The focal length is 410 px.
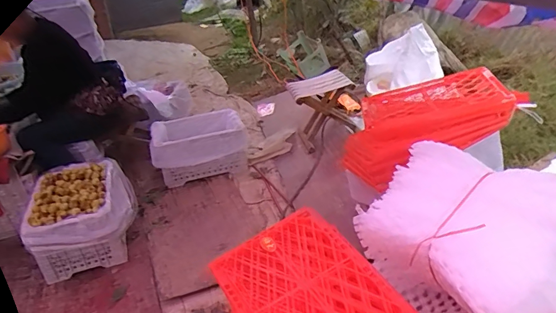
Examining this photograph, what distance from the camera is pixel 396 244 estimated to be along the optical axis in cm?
87.7

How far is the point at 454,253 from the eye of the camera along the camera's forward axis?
78.8cm

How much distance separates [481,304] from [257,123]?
80.78 inches

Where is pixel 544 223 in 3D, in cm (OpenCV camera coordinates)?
(47.2, 11.9, 72.7)

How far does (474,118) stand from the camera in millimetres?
1100

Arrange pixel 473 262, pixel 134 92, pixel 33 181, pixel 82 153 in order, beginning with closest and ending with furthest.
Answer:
pixel 473 262 → pixel 33 181 → pixel 82 153 → pixel 134 92

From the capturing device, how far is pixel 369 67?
7.096 ft

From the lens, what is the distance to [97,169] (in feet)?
5.760

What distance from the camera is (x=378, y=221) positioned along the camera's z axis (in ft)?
3.010

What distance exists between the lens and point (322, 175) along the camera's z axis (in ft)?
6.043

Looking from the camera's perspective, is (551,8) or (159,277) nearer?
(551,8)

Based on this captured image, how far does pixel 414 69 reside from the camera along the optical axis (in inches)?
80.25

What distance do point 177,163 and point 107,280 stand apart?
2.295 feet

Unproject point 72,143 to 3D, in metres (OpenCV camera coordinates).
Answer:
(-1.030, -0.066, 2.056)

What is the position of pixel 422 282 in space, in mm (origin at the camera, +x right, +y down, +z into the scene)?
(352, 307, 1000)

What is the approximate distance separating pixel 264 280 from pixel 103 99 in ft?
4.897

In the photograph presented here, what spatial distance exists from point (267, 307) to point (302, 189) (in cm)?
98.9

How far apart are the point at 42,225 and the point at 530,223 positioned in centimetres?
143.9

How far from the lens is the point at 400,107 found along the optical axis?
47.66 inches

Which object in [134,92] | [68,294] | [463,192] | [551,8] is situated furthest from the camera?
[134,92]

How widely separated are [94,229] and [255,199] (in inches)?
26.89

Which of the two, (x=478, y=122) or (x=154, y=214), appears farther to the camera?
(x=154, y=214)

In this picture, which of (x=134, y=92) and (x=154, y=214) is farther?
(x=134, y=92)
